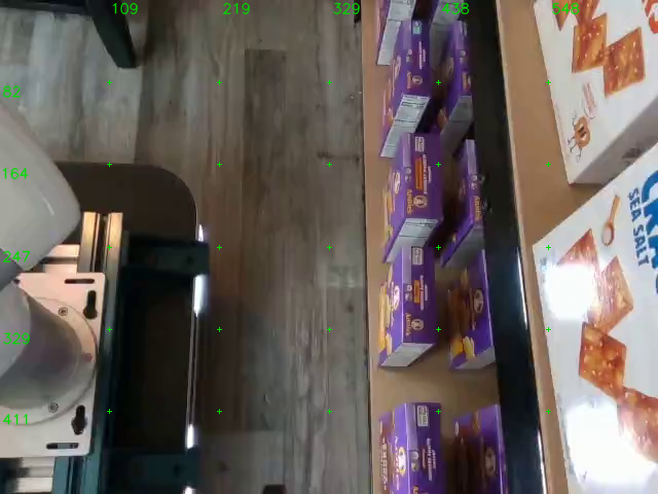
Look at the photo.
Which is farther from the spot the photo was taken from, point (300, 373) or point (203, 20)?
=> point (203, 20)
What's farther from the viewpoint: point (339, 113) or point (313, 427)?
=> point (339, 113)
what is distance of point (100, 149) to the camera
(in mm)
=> 1099 mm
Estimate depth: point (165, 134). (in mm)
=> 1117 mm
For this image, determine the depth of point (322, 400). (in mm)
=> 985 mm
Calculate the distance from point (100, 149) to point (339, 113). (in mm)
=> 433 mm
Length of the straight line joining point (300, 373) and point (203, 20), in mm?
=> 709 mm
